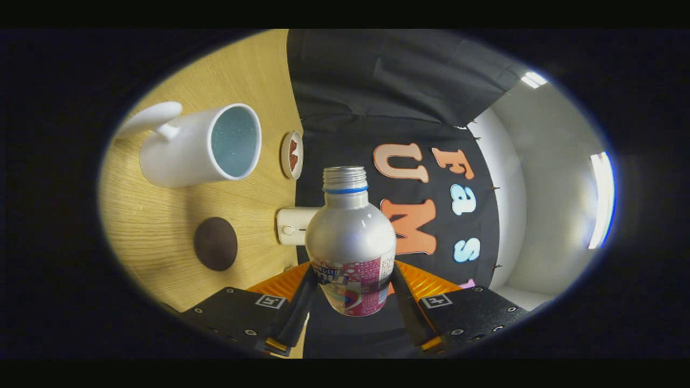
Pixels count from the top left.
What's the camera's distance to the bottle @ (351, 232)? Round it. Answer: That's 10 cm.
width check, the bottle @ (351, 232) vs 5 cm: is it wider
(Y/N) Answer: Y
